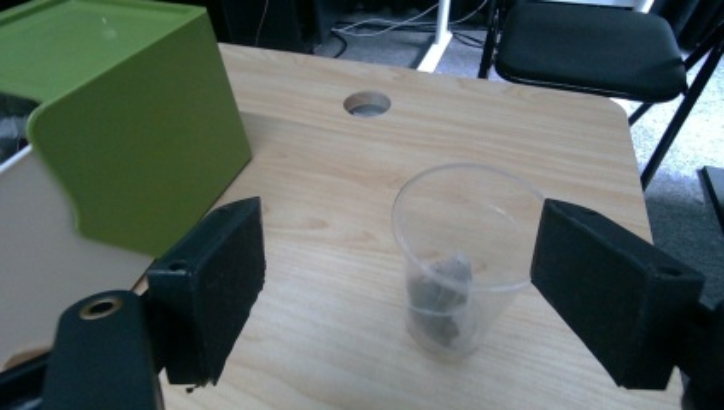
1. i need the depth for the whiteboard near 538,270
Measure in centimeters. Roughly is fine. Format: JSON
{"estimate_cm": null}
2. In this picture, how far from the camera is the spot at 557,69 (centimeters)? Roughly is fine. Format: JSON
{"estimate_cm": 75}
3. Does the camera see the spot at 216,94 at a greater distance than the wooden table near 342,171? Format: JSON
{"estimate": false}
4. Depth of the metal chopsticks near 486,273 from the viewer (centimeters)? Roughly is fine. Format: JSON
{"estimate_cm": null}
